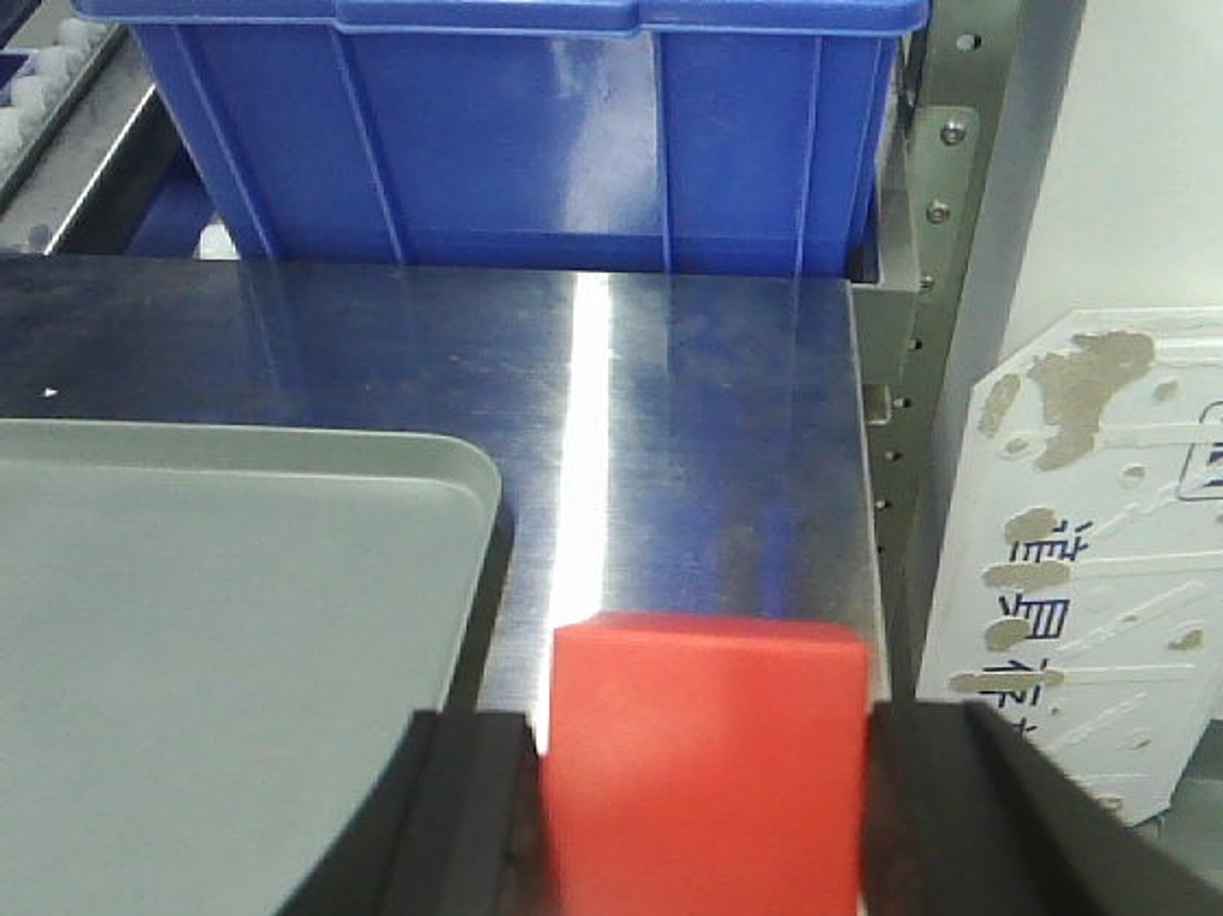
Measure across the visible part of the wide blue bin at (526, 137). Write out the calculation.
Real size: about 32.1 cm
Edge pixels: (184, 137), (877, 137)
Apparent size = 877 - 184 = 693 px
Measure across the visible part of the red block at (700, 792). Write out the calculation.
Real size: about 3.2 cm
Edge pixels: (542, 785), (862, 800)
Apparent size = sqrt((862 - 542)^2 + (800 - 785)^2) = 320 px
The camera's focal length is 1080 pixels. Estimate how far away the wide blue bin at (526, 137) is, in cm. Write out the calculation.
Distance from the camera = focal length * real size / apparent size = 1080 * 32.1 / 693 = 50.0 cm
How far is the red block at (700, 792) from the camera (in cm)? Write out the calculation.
Distance from the camera = focal length * real size / apparent size = 1080 * 3.2 / 320 = 10.8 cm
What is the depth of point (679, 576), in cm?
39.2
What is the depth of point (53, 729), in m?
0.335
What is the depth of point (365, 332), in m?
0.506
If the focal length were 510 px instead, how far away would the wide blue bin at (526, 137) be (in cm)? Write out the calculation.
Distance from the camera = focal length * real size / apparent size = 510 * 32.1 / 693 = 23.6 cm
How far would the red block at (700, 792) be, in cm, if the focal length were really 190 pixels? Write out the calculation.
Distance from the camera = focal length * real size / apparent size = 190 * 3.2 / 320 = 1.9 cm
